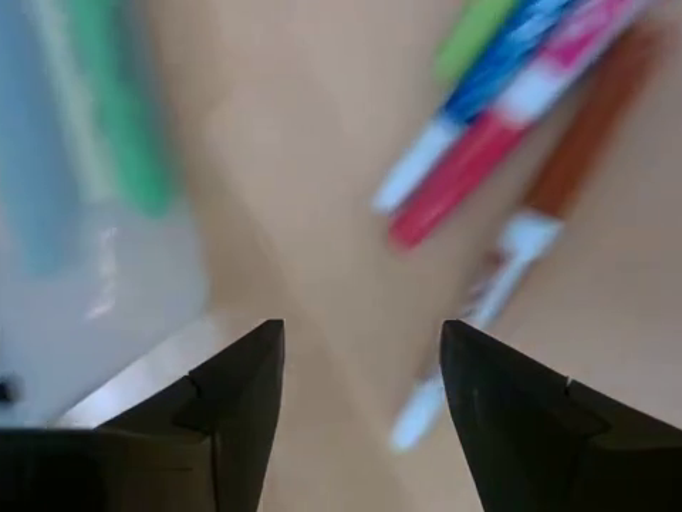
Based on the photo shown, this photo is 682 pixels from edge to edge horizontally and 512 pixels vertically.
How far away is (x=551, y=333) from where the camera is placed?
0.14 metres

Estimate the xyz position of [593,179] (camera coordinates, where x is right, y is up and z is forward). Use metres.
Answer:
(0.069, 0.021, 0.128)

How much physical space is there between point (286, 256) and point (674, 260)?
0.12 m

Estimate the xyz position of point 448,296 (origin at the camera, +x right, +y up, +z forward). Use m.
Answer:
(0.035, -0.014, 0.154)

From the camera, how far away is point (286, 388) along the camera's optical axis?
84mm

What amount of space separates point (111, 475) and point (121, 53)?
6.46 inches

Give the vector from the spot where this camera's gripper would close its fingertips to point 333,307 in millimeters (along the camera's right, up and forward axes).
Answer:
(-9, 1, 59)

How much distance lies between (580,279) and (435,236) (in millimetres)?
44

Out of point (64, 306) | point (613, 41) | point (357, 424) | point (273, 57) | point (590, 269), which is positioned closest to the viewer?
point (613, 41)

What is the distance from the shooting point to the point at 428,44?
0.453 ft

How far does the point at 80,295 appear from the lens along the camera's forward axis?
24.1 cm

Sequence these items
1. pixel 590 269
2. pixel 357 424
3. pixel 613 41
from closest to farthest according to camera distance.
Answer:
1. pixel 613 41
2. pixel 590 269
3. pixel 357 424

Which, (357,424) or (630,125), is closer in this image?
(630,125)

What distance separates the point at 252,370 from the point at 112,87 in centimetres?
13.0

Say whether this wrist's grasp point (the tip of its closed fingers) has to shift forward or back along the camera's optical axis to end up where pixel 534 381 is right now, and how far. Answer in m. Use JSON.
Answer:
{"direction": "back", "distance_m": 0.037}

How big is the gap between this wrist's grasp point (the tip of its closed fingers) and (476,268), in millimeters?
56

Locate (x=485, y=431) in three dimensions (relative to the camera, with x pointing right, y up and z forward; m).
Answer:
(0.025, -0.031, 0.082)

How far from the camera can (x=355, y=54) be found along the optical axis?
0.15 m

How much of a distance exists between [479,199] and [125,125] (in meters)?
0.13

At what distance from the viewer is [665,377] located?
0.433 ft

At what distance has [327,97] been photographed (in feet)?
0.49

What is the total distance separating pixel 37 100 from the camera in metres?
0.20

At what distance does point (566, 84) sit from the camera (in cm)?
12.0

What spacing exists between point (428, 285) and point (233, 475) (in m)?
0.11

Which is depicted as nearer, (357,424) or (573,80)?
(573,80)

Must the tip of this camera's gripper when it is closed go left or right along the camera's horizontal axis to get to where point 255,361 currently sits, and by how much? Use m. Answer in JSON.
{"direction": "left", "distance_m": 0.021}

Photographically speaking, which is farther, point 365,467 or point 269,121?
point 365,467
